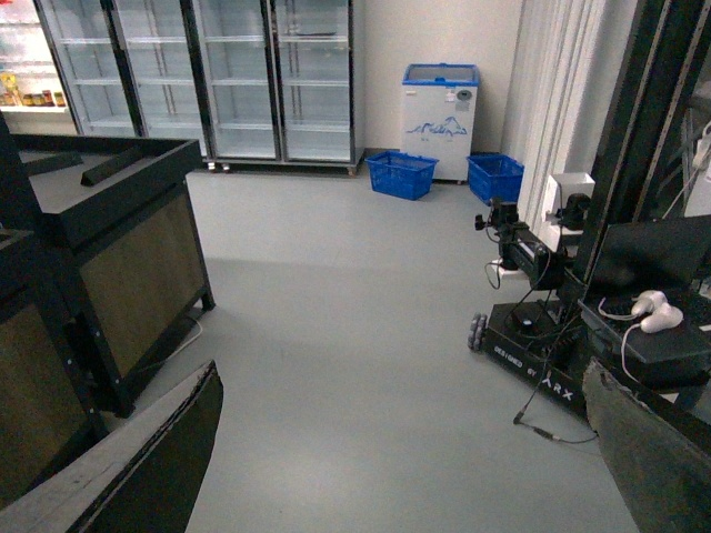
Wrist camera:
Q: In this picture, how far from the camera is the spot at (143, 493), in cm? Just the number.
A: 7
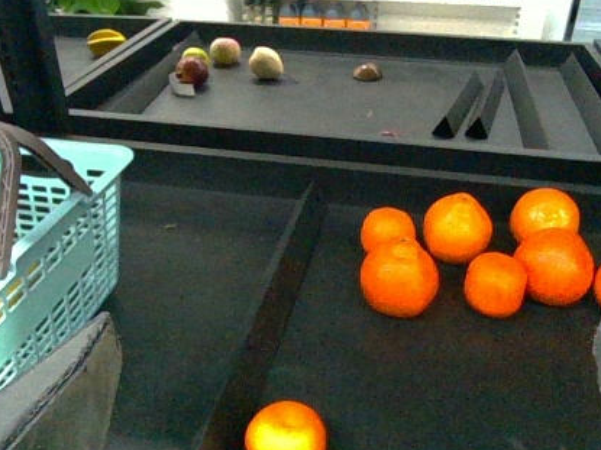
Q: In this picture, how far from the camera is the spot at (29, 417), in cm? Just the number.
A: 8
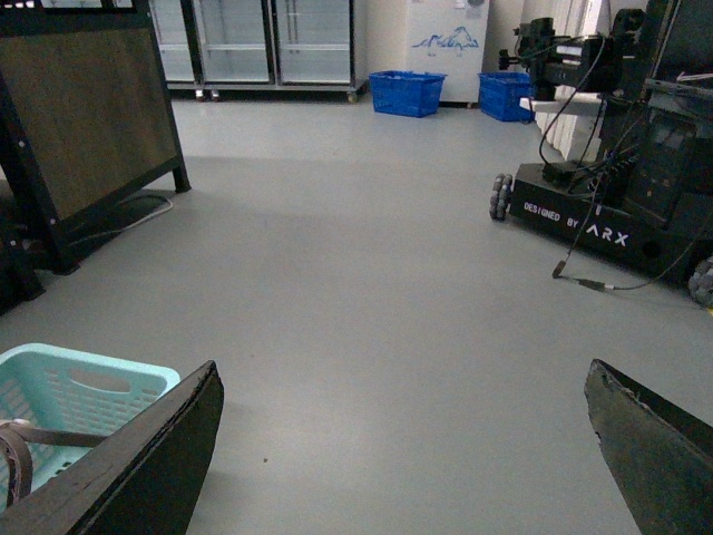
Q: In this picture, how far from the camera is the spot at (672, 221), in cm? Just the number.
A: 107
